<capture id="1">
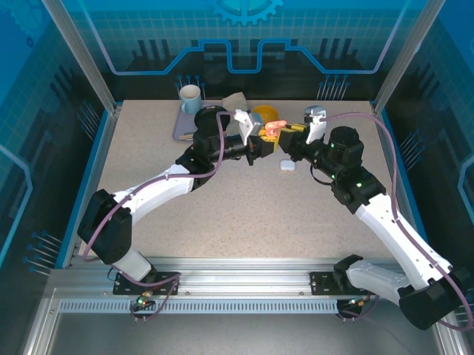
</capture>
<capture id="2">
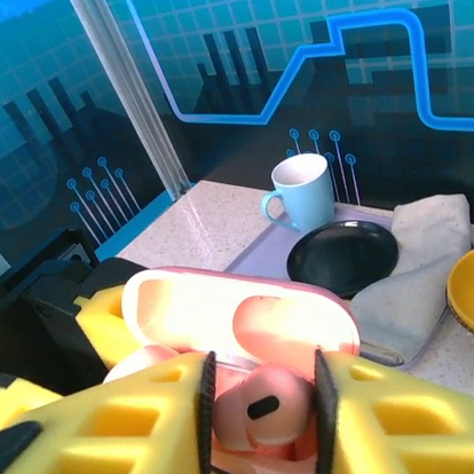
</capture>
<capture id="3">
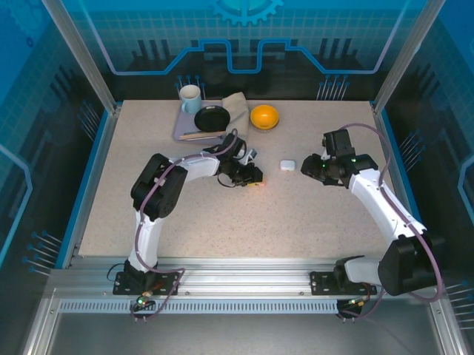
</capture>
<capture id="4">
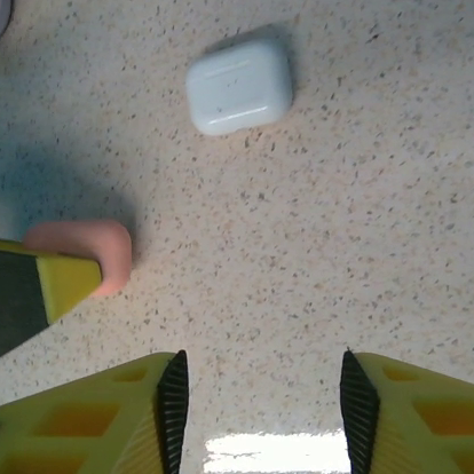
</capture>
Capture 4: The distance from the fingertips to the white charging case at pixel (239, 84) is 17.2 centimetres.
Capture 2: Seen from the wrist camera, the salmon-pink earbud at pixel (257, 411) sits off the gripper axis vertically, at 0.2 centimetres down.
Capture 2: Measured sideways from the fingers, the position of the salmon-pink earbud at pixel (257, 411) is 0.1 centimetres left.
